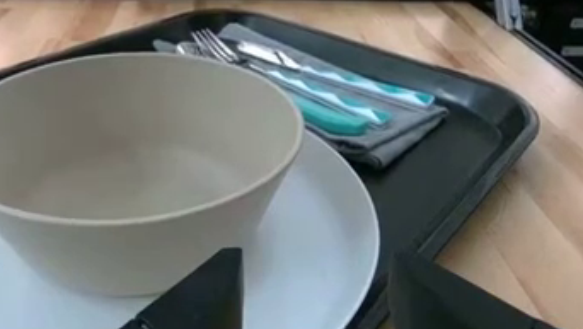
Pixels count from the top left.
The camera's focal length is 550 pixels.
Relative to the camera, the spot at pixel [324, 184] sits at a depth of 13 in.
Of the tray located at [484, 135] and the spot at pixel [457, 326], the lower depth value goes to the spot at pixel [457, 326].
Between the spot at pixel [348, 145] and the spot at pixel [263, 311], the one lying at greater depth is the spot at pixel [348, 145].
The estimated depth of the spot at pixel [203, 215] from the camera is 8 in.
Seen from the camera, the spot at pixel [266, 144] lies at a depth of 12 in.
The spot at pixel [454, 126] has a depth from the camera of 17 in.
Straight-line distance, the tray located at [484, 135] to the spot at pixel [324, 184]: 6 in.
